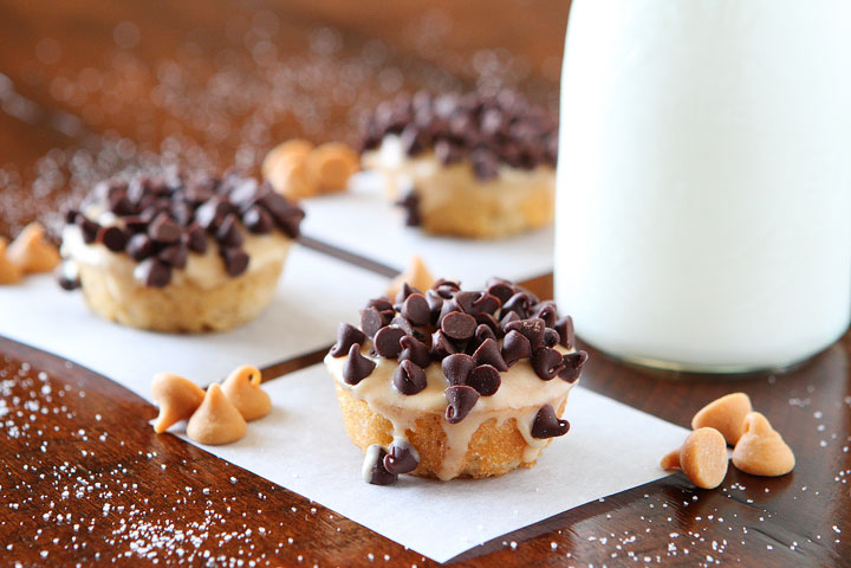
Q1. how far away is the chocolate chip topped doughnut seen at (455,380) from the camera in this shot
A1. Depth: 29.7cm.

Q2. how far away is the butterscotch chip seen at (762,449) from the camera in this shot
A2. Depth: 31.1cm.

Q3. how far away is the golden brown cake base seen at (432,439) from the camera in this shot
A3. Depth: 30.5cm.

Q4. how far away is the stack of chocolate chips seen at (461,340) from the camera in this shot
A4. Depth: 30.2cm.

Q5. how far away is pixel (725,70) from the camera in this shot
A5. Depth: 32.6cm.

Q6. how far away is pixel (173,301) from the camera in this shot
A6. Depth: 37.4cm.

